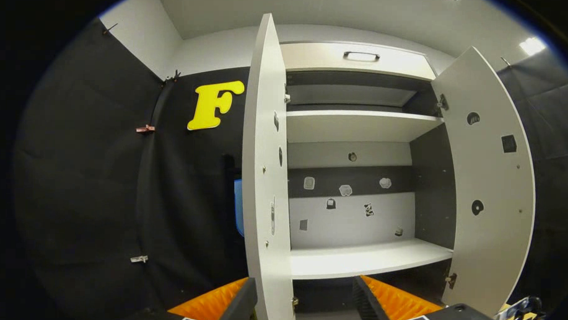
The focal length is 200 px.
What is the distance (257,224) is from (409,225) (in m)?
0.716

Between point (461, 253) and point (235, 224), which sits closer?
point (461, 253)

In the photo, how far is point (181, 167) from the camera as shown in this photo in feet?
2.844

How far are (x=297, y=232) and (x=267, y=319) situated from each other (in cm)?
53.0

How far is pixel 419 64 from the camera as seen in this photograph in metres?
0.492

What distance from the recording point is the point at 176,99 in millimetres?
962

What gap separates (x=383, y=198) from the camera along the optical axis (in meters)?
0.675

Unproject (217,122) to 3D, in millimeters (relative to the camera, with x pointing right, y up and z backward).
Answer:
(-325, 213, -914)

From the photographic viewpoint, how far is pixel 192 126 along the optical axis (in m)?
0.917

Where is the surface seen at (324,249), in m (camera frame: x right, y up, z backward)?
(0.137, -0.350, -0.610)

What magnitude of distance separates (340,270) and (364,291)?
0.375 m

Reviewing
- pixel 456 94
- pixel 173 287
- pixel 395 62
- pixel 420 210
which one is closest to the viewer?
pixel 456 94

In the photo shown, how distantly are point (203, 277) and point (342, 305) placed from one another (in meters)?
0.674

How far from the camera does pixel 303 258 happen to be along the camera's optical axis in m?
0.525

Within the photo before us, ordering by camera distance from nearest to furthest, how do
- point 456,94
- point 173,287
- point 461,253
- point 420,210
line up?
1. point 461,253
2. point 456,94
3. point 420,210
4. point 173,287

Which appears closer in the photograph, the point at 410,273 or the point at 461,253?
the point at 461,253

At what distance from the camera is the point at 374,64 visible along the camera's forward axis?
506mm

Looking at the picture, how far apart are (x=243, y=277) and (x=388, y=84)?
3.502ft

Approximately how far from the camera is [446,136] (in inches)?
17.61

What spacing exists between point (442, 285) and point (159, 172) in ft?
4.171

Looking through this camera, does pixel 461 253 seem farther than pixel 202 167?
No

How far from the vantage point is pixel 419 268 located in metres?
0.493

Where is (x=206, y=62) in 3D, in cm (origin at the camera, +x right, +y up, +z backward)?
(-49.3, 71.1, -104.3)
